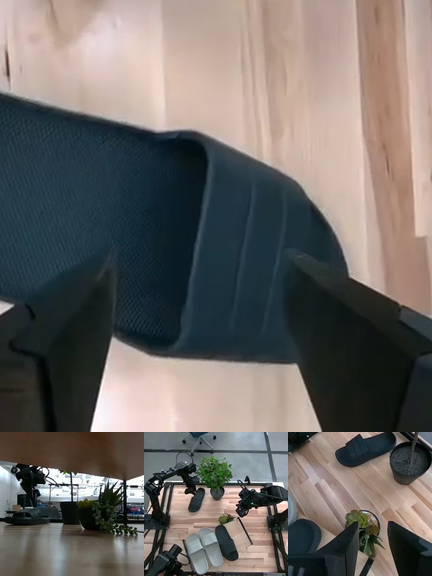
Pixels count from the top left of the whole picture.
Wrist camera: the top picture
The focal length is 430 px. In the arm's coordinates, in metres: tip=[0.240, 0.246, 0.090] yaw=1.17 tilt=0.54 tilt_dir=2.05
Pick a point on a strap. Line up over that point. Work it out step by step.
Strap: pixel (250, 266)
Where the gripper would land: (132, 253)
Gap right in the image: about 0.044 m
Gap up in the image: about -0.005 m
Image right, in the arm's axes = (cos(yaw), sin(yaw)) = (cos(1.17), sin(1.17)) = (0.390, 0.921)
Image up, in the arm's axes = (-sin(yaw), cos(yaw)) = (-0.921, 0.390)
Move = gap right * image right + gap up * image up = 0.044 * (0.390, 0.921) + (-0.005) * (-0.921, 0.390) = (0.022, 0.039) m
Goal = tip + move = (0.240, 0.246) + (0.022, 0.039) = (0.262, 0.285) m
Length of the move = sqrt(0.022^2 + 0.039^2) = 0.045 m
Lined up already (within 0.02 m)? 0.045 >= 0.02, so no
